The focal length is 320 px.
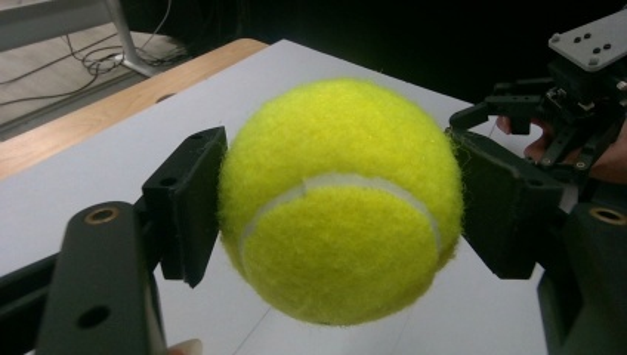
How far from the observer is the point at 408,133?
80 millimetres

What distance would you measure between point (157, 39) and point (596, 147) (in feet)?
7.895

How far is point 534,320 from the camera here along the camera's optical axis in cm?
25.3

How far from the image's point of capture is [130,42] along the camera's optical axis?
5.739 ft

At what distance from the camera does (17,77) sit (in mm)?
1709

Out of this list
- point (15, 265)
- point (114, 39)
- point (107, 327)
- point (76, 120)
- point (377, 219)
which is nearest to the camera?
point (107, 327)

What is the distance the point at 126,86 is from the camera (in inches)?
67.37

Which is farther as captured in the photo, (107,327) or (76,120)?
(76,120)

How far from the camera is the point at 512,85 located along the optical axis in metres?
0.339

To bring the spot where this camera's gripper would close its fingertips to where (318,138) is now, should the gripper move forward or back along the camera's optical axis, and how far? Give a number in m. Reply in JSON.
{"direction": "back", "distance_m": 0.032}

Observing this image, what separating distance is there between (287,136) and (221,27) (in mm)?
1796

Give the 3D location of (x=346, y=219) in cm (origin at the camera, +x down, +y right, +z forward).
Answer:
(0.9, 0.7, 7.2)

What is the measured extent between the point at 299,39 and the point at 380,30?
1.546 feet

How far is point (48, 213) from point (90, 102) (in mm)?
1609

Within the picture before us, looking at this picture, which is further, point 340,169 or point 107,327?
point 340,169

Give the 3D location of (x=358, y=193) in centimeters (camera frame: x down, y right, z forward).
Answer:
(0.3, 1.0, 7.1)

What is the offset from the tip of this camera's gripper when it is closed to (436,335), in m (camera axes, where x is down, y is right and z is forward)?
(0.123, 0.088, 0.132)

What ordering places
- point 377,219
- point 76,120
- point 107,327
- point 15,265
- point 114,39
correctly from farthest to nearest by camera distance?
point 114,39 > point 76,120 > point 15,265 > point 377,219 > point 107,327

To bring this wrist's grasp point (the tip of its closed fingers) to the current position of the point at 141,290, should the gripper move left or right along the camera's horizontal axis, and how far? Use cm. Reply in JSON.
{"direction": "left", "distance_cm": 3.4}

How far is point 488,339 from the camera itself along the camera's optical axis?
240mm

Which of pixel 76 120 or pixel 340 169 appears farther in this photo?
pixel 76 120

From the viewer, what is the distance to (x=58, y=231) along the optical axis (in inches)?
11.05

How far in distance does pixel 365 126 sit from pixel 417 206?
22 millimetres

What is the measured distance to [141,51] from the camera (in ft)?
6.479

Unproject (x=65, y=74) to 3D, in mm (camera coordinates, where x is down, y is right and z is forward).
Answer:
(-573, -1377, 1770)

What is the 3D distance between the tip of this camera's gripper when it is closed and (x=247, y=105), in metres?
0.359
